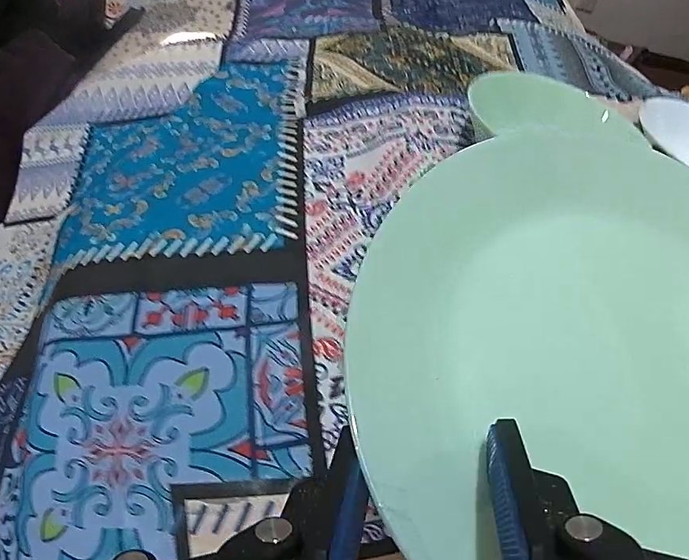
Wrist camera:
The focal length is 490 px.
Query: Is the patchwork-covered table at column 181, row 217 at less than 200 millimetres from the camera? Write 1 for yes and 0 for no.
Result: 0
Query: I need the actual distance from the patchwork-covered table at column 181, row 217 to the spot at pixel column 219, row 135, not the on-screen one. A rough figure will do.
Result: 104 millimetres
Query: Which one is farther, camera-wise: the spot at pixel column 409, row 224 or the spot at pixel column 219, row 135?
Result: the spot at pixel column 219, row 135
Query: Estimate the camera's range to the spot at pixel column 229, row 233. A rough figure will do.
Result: 301 millimetres
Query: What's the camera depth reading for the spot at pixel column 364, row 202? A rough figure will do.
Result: 321 millimetres
